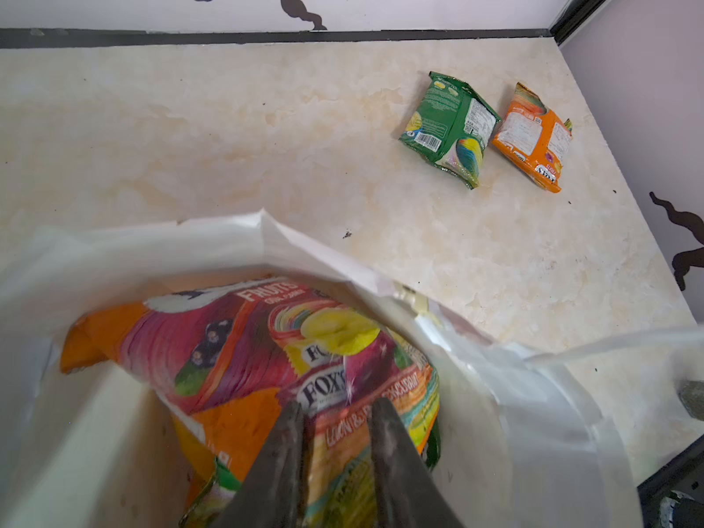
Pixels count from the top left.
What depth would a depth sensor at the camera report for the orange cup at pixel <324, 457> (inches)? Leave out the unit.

Not in this picture.

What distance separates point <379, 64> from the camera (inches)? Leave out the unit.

18.6

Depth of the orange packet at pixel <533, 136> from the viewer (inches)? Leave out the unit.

19.4

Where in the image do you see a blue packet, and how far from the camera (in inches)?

Not visible.

